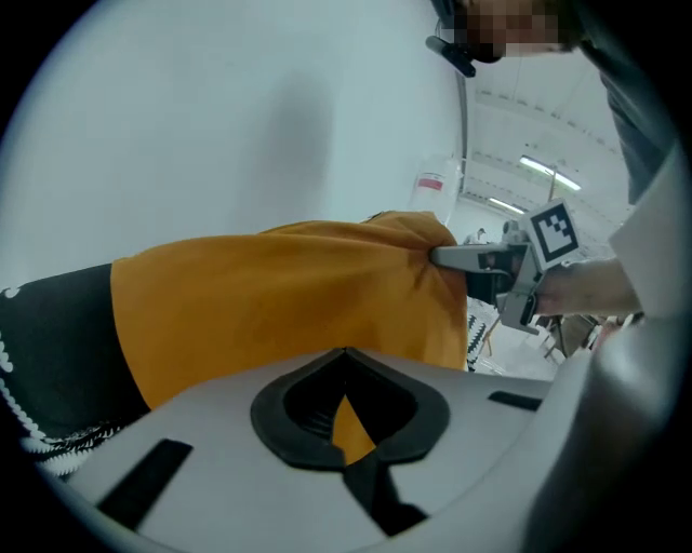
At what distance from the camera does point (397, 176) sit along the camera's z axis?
2.558 feet

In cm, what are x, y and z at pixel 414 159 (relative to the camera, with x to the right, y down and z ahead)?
(41.9, -70.1, 86.3)

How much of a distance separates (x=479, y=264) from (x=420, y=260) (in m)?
0.08

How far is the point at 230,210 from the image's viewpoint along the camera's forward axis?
0.958 ft

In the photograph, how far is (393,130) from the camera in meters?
0.58

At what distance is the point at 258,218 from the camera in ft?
1.16

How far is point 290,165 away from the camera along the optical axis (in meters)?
0.35

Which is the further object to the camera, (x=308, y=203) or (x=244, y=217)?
(x=308, y=203)

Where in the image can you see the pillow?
(281, 302)

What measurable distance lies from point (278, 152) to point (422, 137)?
1005mm

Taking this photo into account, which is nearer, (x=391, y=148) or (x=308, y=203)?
(x=308, y=203)

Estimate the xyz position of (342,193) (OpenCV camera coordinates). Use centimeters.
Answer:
(-1.9, -26.8, 53.4)

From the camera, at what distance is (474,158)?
8.405 ft

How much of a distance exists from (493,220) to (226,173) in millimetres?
6560

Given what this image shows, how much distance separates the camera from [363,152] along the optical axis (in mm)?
521

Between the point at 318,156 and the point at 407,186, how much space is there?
724 mm

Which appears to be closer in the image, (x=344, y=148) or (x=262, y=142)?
(x=262, y=142)

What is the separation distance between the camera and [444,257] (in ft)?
0.63
